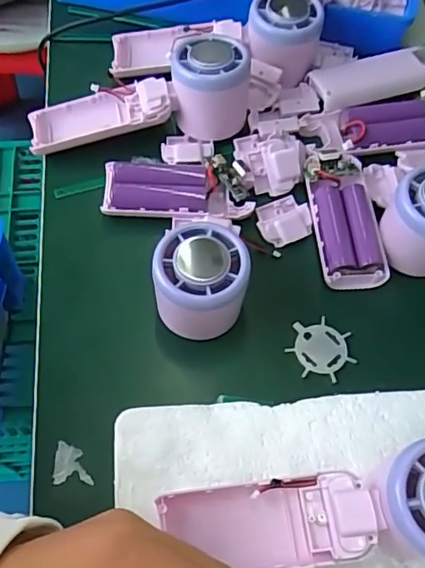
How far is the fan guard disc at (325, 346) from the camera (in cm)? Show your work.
Endpoints: (284, 351), (348, 350)
Physical span ≈ 4.1 cm
Span in pixels = √((348 − 284)² + (351 − 350)²) = 64 px
Focal length ≈ 540 px
Distance = focal length × physical span ÷ span in pixels = 540 × 4.1 ÷ 64 = 34.6 cm
